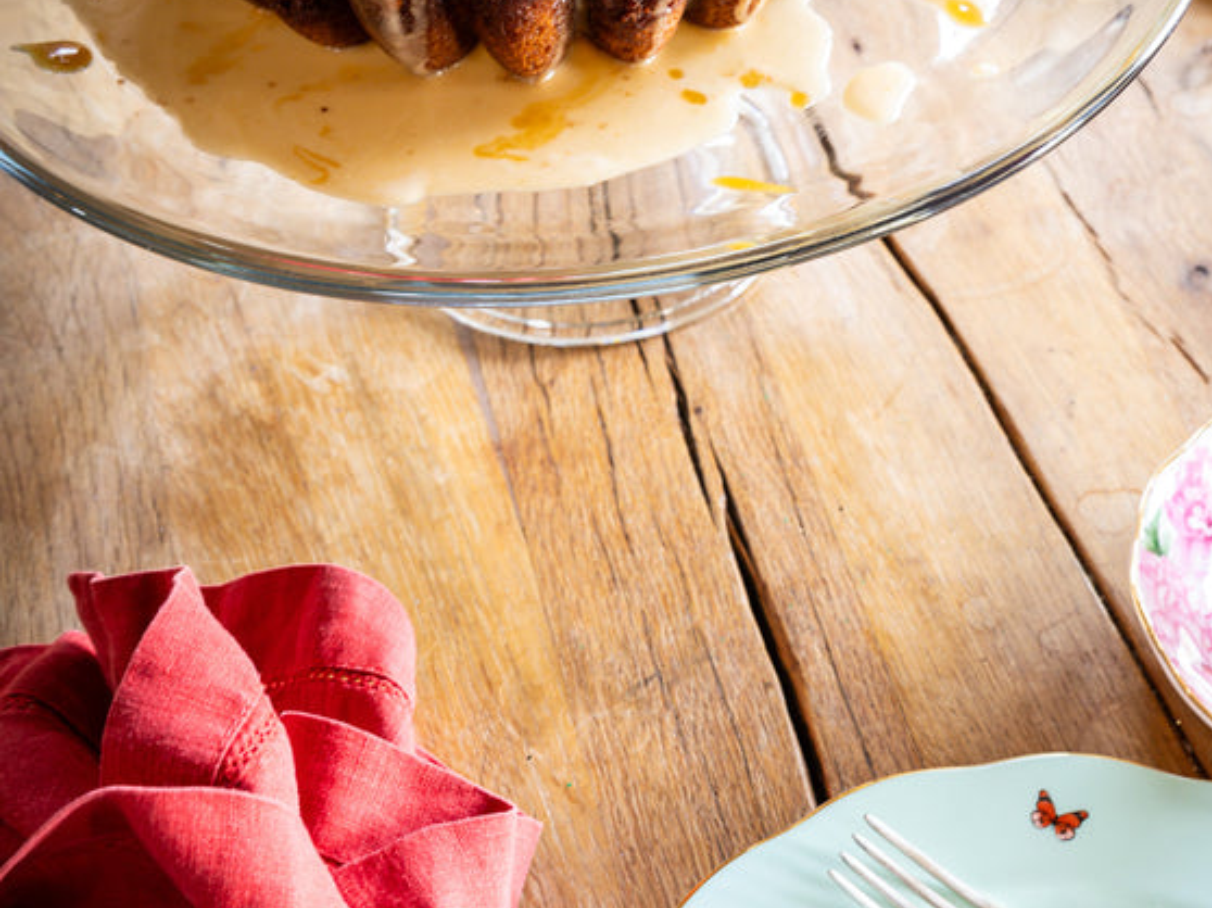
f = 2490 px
depth of the glass cake stand base:
684 mm
